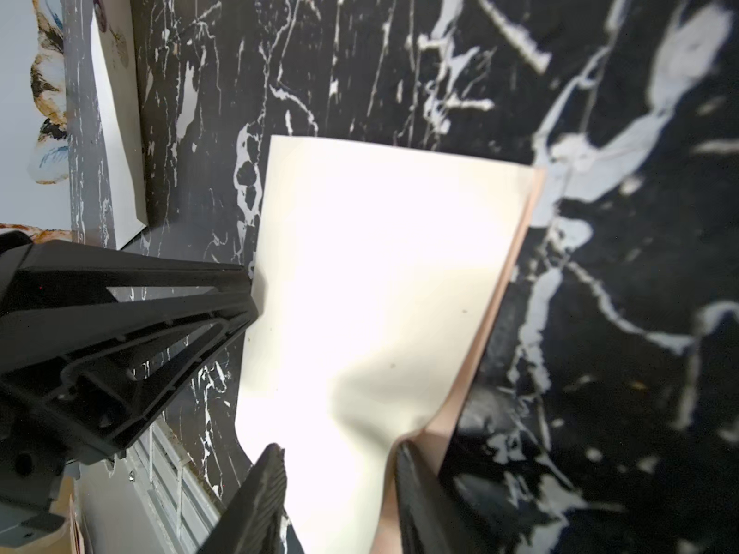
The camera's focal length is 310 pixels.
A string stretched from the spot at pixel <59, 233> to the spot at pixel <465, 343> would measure 0.716 meters.
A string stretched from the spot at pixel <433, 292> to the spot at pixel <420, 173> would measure 0.031 meters.
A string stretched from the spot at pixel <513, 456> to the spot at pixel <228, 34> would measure 0.194 meters.
